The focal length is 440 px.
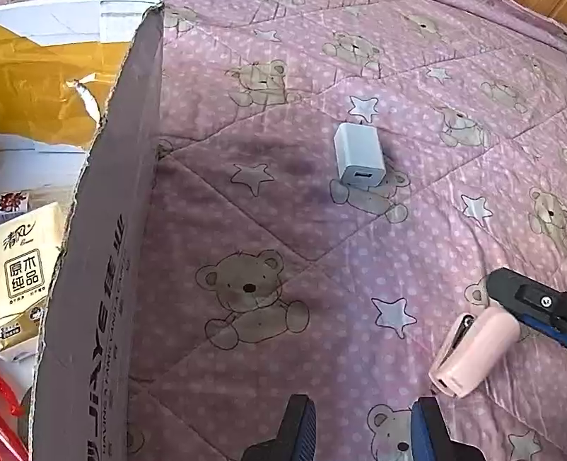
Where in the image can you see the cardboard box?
(106, 269)

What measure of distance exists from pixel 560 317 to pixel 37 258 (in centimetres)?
26.8

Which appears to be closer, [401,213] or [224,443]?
[224,443]

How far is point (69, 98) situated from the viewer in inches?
9.29

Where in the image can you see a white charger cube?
(357,156)

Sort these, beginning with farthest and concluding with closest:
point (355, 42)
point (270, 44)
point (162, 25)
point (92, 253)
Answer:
point (355, 42) → point (270, 44) → point (162, 25) → point (92, 253)

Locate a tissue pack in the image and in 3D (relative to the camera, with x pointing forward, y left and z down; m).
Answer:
(22, 277), at (0.201, 0.141, 0.019)

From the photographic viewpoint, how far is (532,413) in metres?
0.238

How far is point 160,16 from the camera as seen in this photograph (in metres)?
0.194

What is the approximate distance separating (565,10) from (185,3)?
1.867ft

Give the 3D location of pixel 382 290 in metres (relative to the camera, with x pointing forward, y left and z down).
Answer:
(0.266, -0.062, 0.037)

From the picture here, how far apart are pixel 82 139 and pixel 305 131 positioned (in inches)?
6.41

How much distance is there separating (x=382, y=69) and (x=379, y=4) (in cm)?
14.5

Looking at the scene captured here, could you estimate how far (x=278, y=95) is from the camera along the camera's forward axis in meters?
0.341

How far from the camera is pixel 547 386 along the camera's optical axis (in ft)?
0.827

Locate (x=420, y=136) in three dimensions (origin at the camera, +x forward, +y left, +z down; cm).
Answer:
(34.9, -11.2, -8.2)

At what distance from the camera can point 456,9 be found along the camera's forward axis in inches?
20.60

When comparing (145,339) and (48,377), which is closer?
(48,377)

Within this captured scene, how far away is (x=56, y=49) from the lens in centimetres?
20.4

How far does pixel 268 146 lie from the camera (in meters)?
0.309
